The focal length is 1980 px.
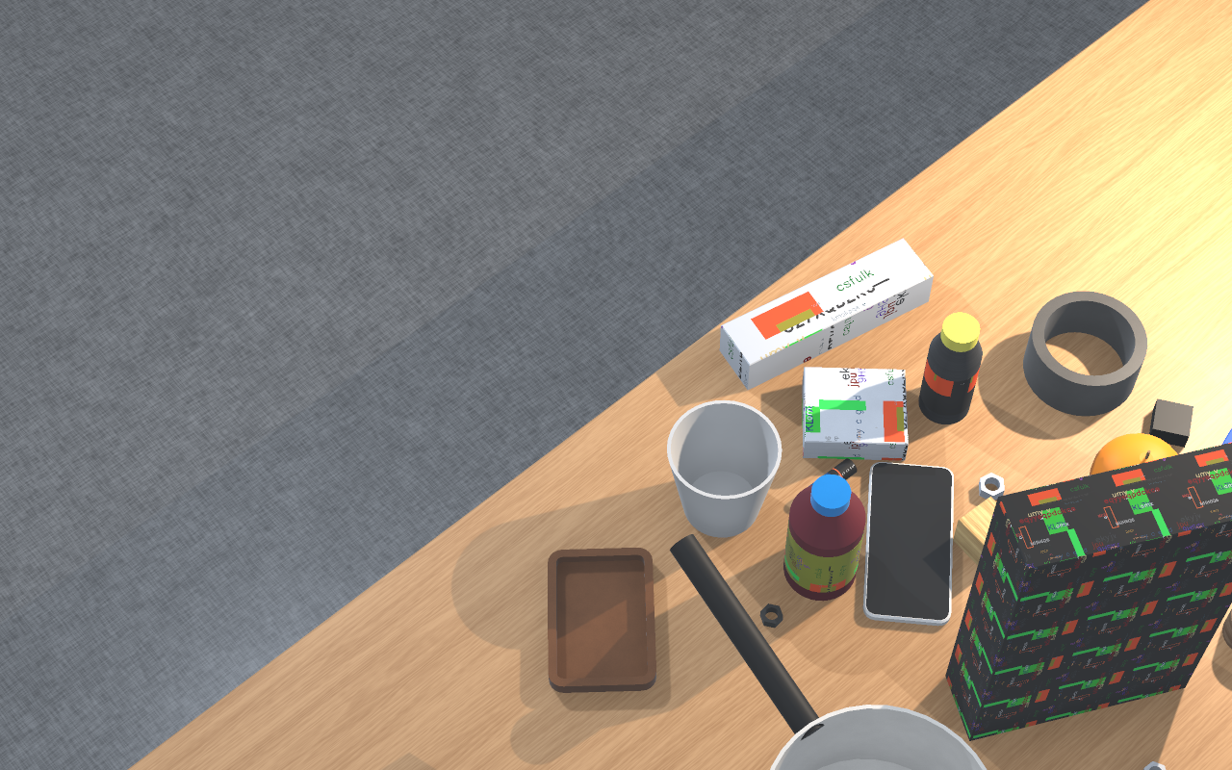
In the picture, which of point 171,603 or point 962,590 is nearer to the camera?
point 962,590

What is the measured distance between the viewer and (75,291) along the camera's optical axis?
114.11 inches

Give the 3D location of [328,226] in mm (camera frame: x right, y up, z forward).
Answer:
(-428, 236, 2953)

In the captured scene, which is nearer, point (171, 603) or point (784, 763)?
point (784, 763)

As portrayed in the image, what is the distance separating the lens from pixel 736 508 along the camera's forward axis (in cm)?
156.7

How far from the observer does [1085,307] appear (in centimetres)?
169.7

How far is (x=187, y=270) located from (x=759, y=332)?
1.446m

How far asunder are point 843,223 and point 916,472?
1.331 meters

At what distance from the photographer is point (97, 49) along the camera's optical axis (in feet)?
10.340

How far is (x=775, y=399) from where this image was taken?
1.698m

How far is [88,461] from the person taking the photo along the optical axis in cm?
274.2

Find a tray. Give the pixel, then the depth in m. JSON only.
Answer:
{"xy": [601, 620], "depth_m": 1.585}

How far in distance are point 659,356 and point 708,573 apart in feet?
4.442

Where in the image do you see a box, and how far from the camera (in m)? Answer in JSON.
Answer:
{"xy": [1095, 592], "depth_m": 1.343}

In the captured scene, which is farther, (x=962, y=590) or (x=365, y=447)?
(x=365, y=447)

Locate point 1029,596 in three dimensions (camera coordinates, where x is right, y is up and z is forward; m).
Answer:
(0.276, -0.141, 1.320)

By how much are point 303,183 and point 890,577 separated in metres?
1.632

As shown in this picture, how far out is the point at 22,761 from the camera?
250.6 cm

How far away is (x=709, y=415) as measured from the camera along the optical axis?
5.251 feet
